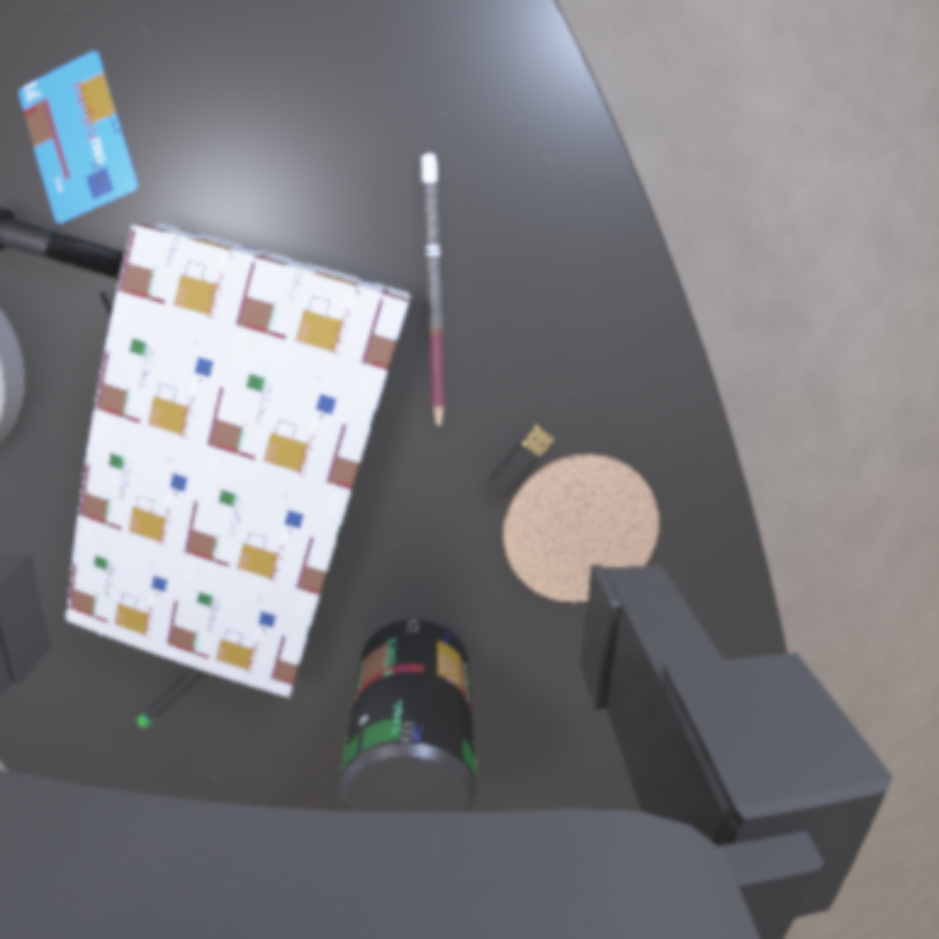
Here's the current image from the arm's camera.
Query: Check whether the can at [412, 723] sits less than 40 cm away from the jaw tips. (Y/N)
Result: Y.
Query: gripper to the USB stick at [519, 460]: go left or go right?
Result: Right, no doubt.
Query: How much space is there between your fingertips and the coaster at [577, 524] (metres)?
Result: About 0.297 m from the coaster at [577, 524].
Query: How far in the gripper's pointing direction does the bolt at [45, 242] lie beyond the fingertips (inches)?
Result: About 9.7 in, forward only.
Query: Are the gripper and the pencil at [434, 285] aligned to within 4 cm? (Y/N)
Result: N.
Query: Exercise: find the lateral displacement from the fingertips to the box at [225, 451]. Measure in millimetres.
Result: My estimate is 76 mm left.
